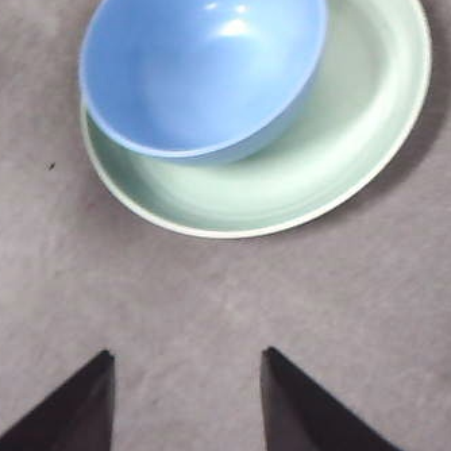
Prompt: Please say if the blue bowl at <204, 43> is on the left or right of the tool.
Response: right

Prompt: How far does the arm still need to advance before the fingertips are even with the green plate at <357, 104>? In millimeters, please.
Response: 232

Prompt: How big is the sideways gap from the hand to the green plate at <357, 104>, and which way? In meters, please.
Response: 0.094 to the right

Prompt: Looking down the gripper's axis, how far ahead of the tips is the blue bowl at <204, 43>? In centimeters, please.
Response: 28.9

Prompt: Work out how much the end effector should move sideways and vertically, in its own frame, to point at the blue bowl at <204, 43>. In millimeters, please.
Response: 12 to the right / 40 up

